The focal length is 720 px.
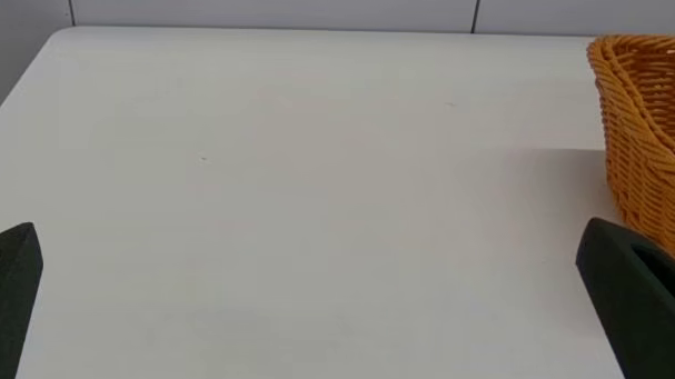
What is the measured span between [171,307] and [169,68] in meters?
0.308

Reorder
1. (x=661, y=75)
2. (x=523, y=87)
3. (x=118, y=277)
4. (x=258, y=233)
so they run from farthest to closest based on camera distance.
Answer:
(x=523, y=87) → (x=661, y=75) → (x=258, y=233) → (x=118, y=277)

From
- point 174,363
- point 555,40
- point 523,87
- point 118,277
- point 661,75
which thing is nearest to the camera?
point 174,363

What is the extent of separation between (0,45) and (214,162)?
34.7cm

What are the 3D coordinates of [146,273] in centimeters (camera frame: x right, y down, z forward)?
(-11.5, 5.0, 41.7)

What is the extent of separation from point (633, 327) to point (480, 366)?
0.932 ft

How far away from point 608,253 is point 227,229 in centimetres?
36.0

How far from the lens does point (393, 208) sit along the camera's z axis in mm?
496

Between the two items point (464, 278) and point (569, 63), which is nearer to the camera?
point (464, 278)

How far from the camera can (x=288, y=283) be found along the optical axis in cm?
42.2

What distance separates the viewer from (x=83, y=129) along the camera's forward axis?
21.44 inches

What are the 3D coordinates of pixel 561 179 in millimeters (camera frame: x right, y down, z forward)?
(161, -5, 544)

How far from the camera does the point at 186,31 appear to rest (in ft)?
2.335

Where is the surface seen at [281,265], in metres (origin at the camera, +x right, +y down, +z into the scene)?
(-0.035, 0.047, 0.435)

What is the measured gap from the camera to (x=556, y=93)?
25.96 inches

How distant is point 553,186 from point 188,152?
0.266 meters

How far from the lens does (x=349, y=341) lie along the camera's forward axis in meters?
0.388

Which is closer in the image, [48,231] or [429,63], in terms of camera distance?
[48,231]

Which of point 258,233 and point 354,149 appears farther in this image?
point 354,149

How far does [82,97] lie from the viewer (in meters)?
0.588

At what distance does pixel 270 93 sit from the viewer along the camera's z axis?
0.618 m

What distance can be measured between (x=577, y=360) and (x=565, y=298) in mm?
50

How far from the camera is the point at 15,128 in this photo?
539mm
